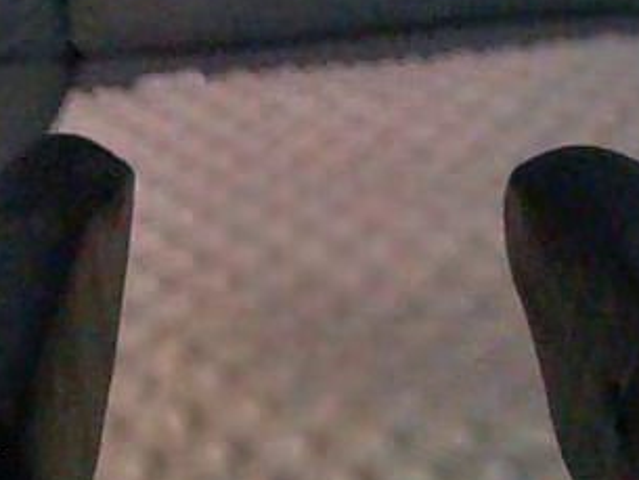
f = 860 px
Work out how far the spot at [40, 47] is from the camera's viewpoint. I need it in inches. Roughly is fine. -> 23
Guess how far the spot at [107, 229] is from the lens. I need it in inches. Roughly is fine. -> 3
Which of these two is further from the camera: the spot at [319, 441], the spot at [32, 298]? -> spot at [319, 441]
Does the spot at [231, 424] lie farther from the camera than the spot at [552, 170]? Answer yes or no. -> yes
Please tell me the depth of the spot at [168, 307] as seen from the camera. I need it in inches. Roughly is fine. -> 14
Distance of the spot at [319, 441] relative to the spot at [32, 298] in inches? Roughly is fine. -> 10
Could you tell me how far apart the spot at [40, 47] and the spot at [231, 424] really are in inches? Roughly is fine. -> 15
From the spot at [552, 170], how far is the spot at [168, 307] in inches? Roughly is fine. -> 10
